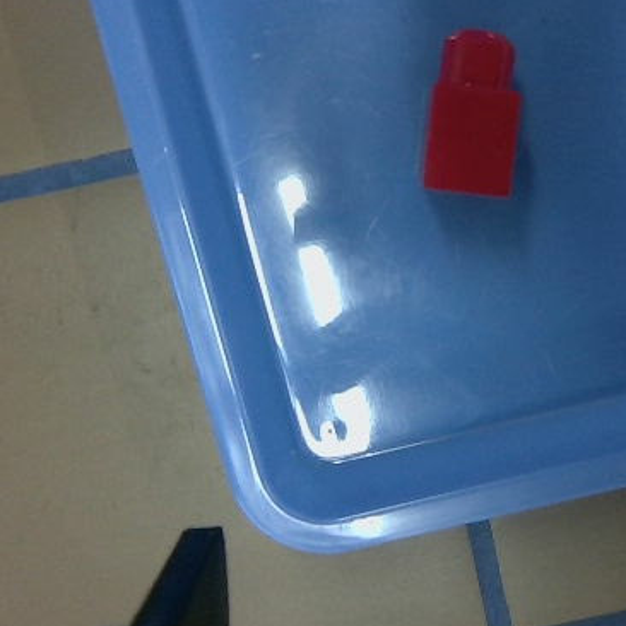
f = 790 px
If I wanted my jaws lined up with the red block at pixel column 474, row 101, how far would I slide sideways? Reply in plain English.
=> Probably 1.2 cm to the right.
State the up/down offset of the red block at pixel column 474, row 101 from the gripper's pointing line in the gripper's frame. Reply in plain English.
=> Go 9.8 cm up.
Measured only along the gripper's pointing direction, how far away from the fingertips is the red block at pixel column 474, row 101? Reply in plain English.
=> I'd say 12.6 cm.
